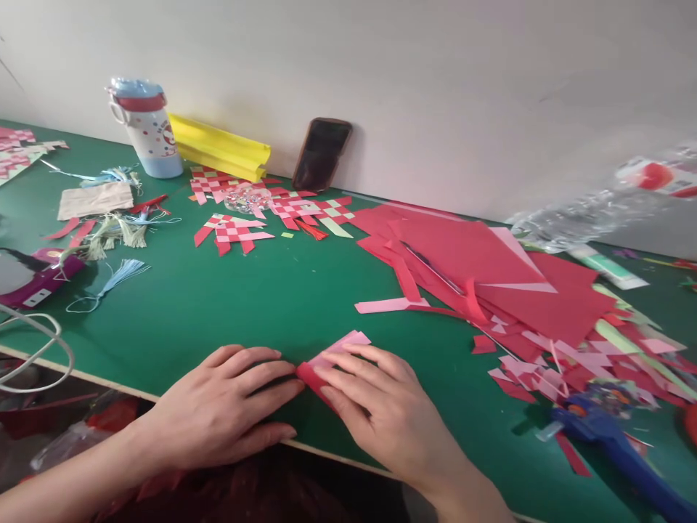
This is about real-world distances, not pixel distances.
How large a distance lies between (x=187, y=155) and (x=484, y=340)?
0.686 meters

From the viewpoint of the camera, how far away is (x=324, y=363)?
0.848 ft

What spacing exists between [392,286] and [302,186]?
323 mm

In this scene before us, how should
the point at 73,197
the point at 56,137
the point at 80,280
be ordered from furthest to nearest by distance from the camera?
the point at 56,137 > the point at 73,197 > the point at 80,280

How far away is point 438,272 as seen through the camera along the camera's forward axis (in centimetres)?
45.3

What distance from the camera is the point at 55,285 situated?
0.619 ft

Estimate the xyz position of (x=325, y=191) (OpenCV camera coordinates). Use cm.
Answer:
(-5.3, -20.7, 51.7)

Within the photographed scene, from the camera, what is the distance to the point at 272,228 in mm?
396

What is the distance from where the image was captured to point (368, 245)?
1.466 ft

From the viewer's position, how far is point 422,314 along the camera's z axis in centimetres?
38.1

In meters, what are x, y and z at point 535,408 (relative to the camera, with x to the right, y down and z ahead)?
(0.199, 0.221, 0.349)

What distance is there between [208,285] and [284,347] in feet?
0.489

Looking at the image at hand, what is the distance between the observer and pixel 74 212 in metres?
0.263

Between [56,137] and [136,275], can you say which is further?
[56,137]

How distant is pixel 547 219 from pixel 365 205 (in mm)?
311

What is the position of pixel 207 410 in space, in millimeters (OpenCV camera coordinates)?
(-114, 167, 166)

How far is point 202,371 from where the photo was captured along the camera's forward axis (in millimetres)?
194

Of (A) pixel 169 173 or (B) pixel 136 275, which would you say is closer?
(B) pixel 136 275

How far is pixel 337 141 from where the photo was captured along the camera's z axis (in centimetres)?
44.0

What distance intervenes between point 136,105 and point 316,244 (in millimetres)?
423

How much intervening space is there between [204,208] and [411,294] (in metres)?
0.409

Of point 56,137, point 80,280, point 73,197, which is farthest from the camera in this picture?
point 56,137
